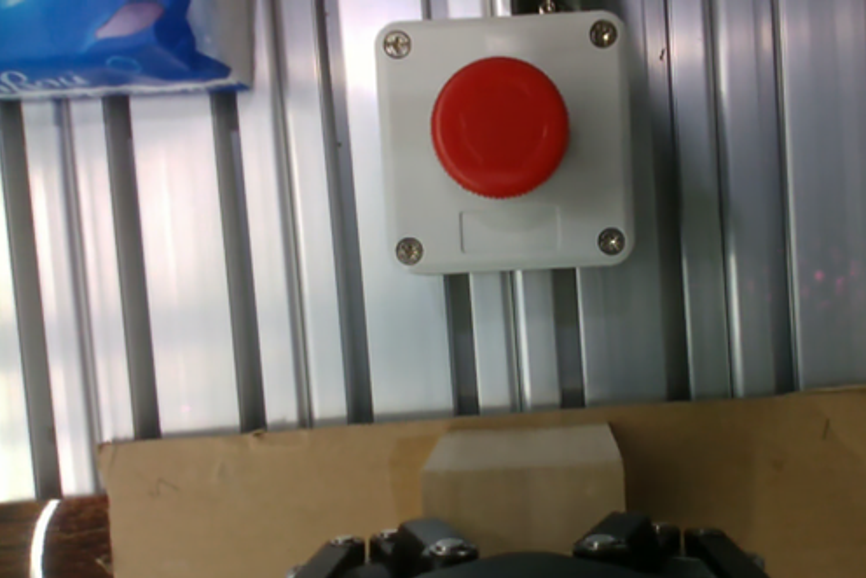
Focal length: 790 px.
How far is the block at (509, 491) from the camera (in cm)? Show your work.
Physical size ≈ 5.3 cm
Edge pixels: (423, 497), (624, 485)
Size in pixels = √((624 − 423)² + (497 − 485)²) = 201 px
Depth = focal length × physical size / size in pixels = 790 × 5.3 / 201 = 20.8 cm
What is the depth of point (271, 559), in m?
0.291
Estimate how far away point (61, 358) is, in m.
0.293
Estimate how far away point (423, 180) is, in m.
0.219
